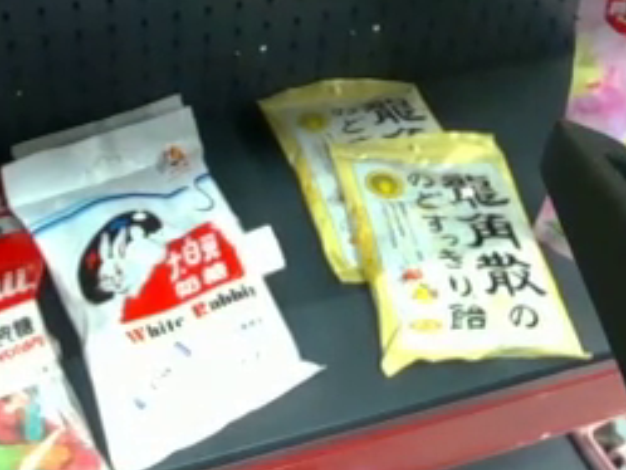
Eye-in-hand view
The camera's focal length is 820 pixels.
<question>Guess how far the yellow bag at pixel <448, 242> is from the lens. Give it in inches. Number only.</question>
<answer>22.8</answer>
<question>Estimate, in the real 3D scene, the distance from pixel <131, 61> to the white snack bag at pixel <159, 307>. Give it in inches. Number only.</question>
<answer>8.1</answer>
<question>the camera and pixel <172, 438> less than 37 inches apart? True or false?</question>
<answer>True.</answer>
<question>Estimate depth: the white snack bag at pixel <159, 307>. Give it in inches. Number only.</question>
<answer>19.8</answer>
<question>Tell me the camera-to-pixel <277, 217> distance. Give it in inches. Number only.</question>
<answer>23.8</answer>
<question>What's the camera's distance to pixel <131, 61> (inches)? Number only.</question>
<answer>23.6</answer>
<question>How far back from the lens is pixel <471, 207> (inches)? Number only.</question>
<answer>24.0</answer>
